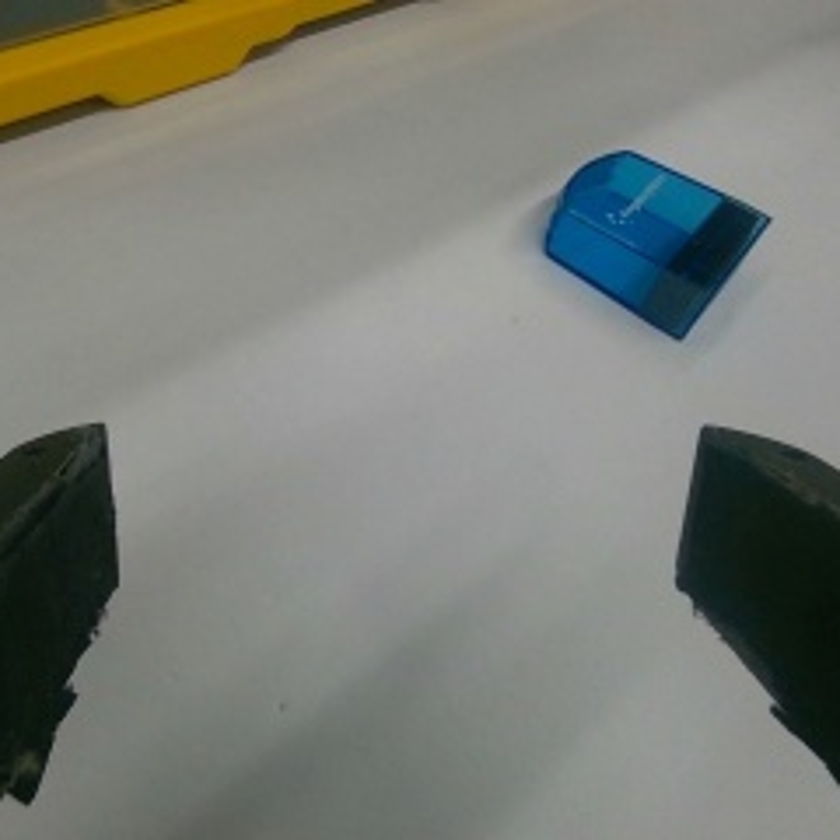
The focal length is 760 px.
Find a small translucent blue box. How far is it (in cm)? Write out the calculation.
Location: (656, 236)
Edge pixels: (571, 178), (723, 279)
Span in the image = sqrt((723 - 571)**2 + (279 - 178)**2) = 182 px
Actual span ~ 5.8 cm
Distance = focal length * actual span / span in the image = 760 * 5.8 / 182 = 24.2 cm
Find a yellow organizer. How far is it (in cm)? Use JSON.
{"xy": [127, 61], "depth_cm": 26.6}
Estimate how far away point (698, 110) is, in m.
0.32
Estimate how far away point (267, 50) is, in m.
0.31
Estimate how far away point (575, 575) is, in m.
0.19
